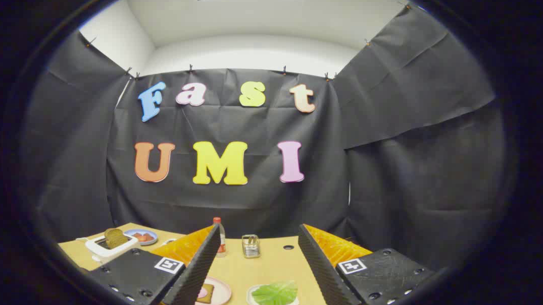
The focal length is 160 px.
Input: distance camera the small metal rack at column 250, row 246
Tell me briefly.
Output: 58.8 cm from the camera.
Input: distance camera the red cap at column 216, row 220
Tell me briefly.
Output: 58.2 cm from the camera.
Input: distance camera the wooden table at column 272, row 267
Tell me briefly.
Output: 48.3 cm from the camera.
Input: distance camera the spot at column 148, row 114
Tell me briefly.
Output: 94.7 cm from the camera.
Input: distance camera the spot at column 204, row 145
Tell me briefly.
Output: 100.2 cm from the camera.
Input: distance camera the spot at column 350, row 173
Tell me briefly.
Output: 105.6 cm from the camera.
